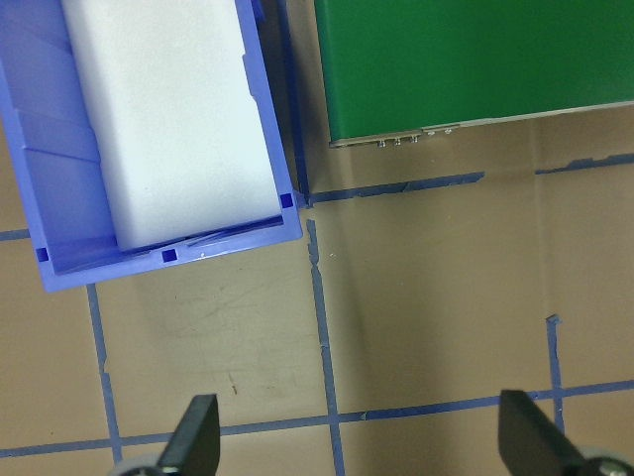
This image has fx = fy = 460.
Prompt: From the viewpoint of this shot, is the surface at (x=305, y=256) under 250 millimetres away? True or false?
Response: false

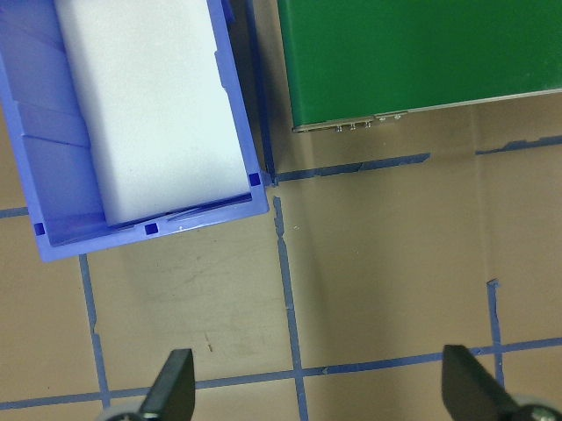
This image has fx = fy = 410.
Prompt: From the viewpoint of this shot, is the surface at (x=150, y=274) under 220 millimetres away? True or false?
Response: false

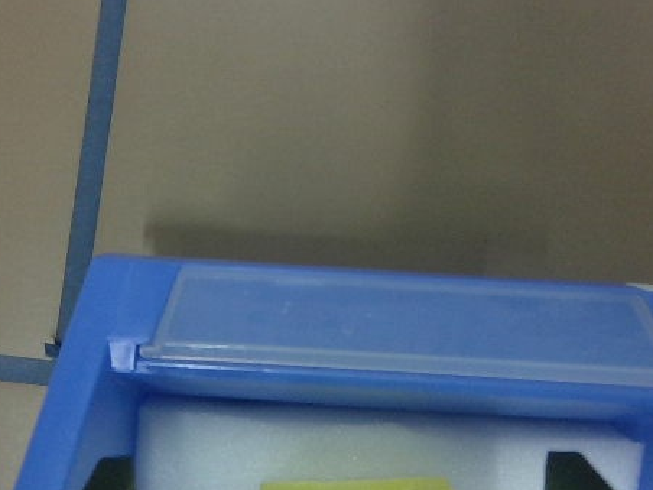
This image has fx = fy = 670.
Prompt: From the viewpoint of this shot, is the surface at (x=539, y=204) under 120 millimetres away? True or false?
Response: false

